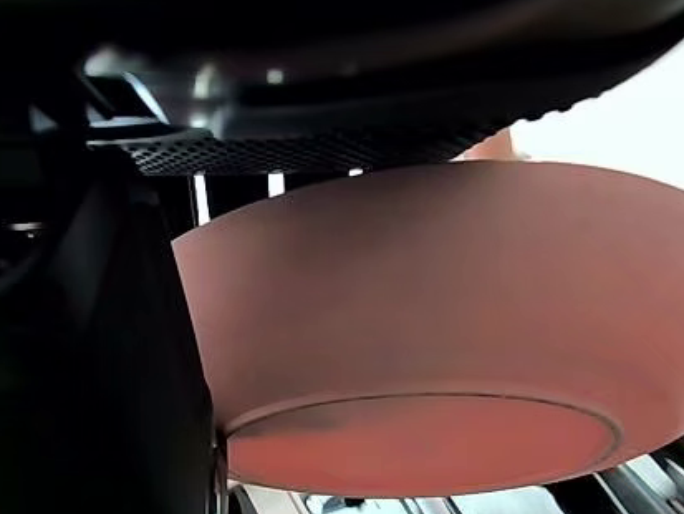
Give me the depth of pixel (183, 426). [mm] approximately 63 mm
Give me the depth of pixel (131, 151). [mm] approximately 71 mm
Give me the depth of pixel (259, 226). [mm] approximately 90 mm
